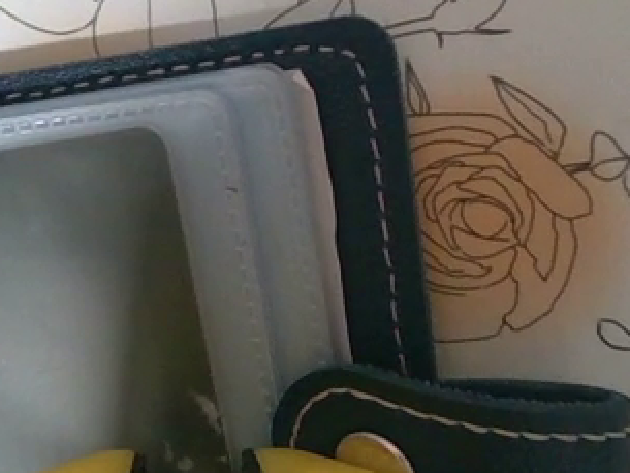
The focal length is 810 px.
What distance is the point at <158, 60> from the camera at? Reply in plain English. 3.5 inches.
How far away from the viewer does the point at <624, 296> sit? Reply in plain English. I'd estimate 3.5 inches.
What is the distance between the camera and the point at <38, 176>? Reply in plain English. It's 3.6 inches away.
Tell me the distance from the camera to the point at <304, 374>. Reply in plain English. Depth: 3.6 inches.
